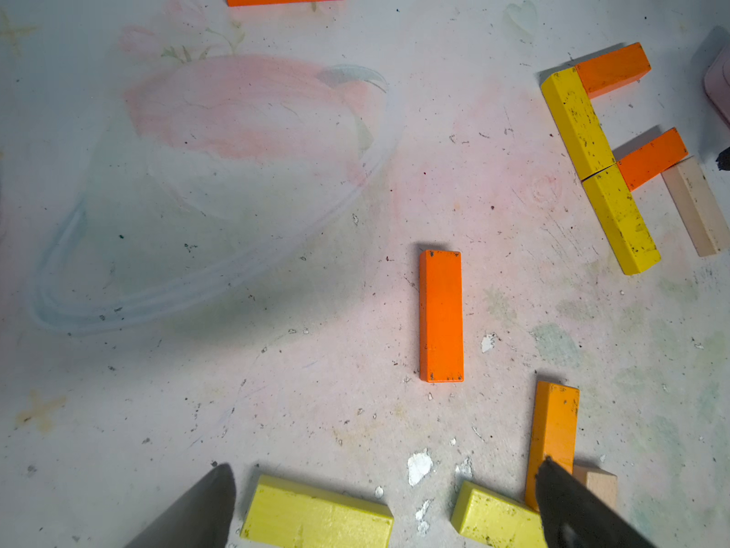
In my own camera frame, to point at the yellow block at (563,90) I have to go up.
To line up with the orange wooden plank at (557,400), the gripper must shift right.
Straight-line range from the fingertips to the orange block at (441,341): 0.13m.
Compared with the jaws, the yellow block at (563,90) is off to the right.
The forward distance from the fingertips along the tool axis to the orange wooden plank at (557,400) is 0.11m.
The picture puts the yellow block at (563,90) at a depth of 0.26m.
